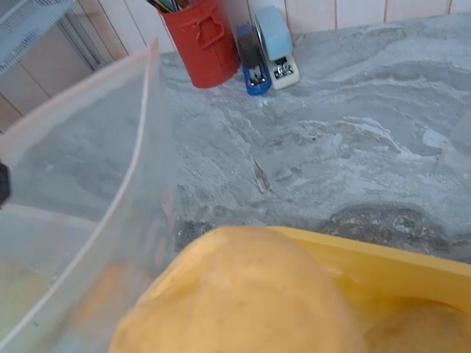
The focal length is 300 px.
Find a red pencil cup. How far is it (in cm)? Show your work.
Pixel: (199, 26)
Edges: (177, 51), (229, 28)
Size in the image = √((229 − 177)² + (51 − 28)²) = 57 px
Real size ≈ 8.6 cm
Depth = focal length × real size / size in the image = 300 × 8.6 / 57 = 45.3 cm
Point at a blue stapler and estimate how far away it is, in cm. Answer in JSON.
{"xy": [273, 33], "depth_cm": 41.1}
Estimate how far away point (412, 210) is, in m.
0.285
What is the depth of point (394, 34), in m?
0.424
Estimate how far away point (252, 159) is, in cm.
39.2
